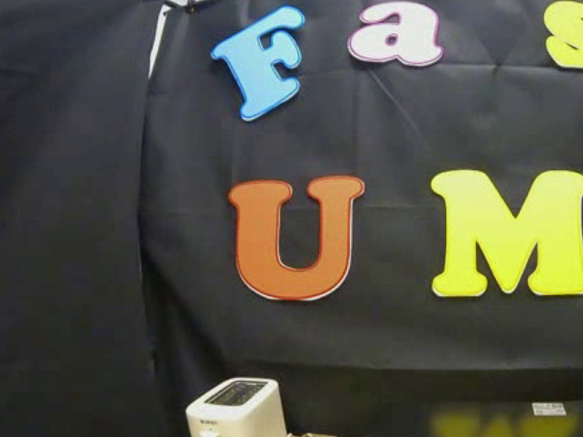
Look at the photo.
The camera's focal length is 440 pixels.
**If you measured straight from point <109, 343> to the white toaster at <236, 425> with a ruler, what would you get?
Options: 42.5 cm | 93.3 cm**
42.5 cm

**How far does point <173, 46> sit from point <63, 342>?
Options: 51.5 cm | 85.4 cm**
85.4 cm

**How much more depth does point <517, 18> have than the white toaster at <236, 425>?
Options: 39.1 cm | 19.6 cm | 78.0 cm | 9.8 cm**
19.6 cm

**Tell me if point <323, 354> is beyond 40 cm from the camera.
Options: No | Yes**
Yes

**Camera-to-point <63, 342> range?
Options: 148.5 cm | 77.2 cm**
77.2 cm

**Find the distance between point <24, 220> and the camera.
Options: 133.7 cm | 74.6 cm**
74.6 cm

